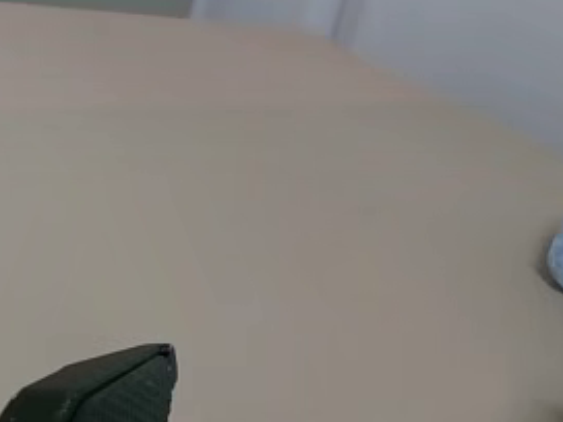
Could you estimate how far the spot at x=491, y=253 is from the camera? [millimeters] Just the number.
433

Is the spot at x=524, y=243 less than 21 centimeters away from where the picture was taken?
no

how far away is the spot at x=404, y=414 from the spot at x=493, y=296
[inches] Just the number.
5.3

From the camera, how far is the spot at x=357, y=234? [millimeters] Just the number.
405

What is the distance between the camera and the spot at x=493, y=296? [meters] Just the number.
0.384

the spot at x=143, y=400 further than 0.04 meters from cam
yes

